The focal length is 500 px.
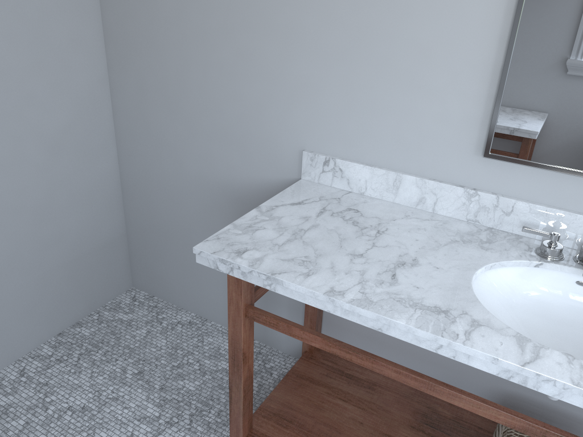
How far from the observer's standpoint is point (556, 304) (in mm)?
1424

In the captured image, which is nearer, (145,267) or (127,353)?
(127,353)

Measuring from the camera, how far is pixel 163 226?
2409 mm

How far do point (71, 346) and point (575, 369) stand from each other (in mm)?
2034

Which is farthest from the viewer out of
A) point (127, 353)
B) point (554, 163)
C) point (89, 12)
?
point (127, 353)

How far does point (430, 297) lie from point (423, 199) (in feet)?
1.69

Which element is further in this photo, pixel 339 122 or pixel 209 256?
pixel 339 122

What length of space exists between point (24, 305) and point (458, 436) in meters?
1.80

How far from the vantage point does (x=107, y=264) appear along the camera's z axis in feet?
8.26

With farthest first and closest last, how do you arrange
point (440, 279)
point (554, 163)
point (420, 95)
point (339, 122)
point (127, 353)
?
point (127, 353) → point (339, 122) → point (420, 95) → point (554, 163) → point (440, 279)

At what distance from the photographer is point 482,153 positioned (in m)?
1.54

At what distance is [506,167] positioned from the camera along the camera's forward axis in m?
1.52

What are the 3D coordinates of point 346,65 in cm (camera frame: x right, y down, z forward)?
(18, -50, 165)

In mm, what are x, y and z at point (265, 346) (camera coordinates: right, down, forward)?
(-120, 595, 2341)

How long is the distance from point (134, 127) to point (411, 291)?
154cm

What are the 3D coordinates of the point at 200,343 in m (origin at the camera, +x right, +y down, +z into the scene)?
(-0.42, 0.58, 2.34)

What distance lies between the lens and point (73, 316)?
2410 mm

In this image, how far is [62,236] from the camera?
2.24m

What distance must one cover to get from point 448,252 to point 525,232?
0.95ft

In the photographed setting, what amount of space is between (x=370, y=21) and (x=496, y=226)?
75cm

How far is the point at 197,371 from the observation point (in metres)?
2.18

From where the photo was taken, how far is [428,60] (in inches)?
59.6

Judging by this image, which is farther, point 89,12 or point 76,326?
point 76,326
